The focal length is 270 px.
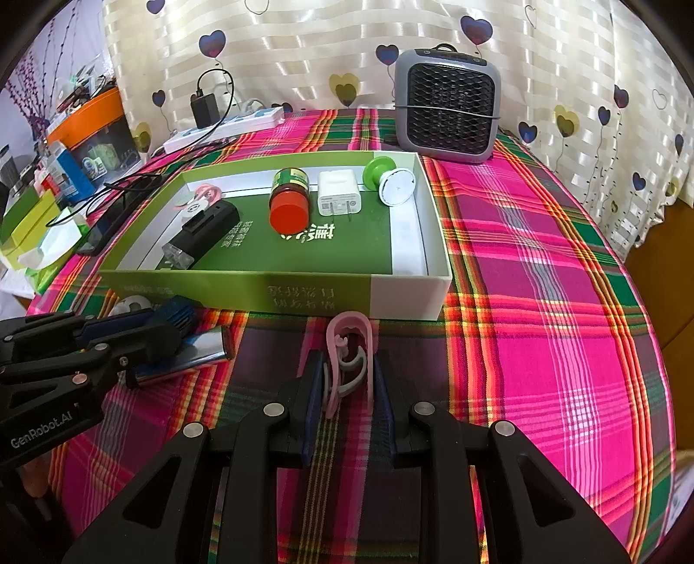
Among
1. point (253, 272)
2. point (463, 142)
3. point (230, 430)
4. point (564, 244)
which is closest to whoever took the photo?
point (230, 430)

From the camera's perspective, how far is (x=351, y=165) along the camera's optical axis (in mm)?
216

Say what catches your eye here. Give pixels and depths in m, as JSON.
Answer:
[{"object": "white charger", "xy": [338, 198], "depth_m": 0.190}, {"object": "pink clip", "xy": [349, 352], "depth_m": 0.131}]

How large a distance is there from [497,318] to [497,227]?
9.0 centimetres

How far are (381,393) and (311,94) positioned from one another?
1.805 ft

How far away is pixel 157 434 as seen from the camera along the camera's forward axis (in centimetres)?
10.4

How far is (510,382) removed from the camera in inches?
4.47

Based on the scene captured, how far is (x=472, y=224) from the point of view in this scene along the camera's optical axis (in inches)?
7.49

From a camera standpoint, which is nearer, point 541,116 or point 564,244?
point 564,244

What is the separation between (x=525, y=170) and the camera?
0.266m

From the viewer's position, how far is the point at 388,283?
0.118 meters

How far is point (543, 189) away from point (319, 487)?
0.353m

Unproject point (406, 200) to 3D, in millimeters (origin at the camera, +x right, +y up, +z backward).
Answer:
(50, 74, -208)

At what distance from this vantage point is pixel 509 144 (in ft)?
1.100

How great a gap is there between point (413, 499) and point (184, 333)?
0.146 m

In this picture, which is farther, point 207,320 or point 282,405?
point 207,320

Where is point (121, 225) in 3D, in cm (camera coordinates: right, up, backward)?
(-28.7, 8.4, -24.5)

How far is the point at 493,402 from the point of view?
0.108 m
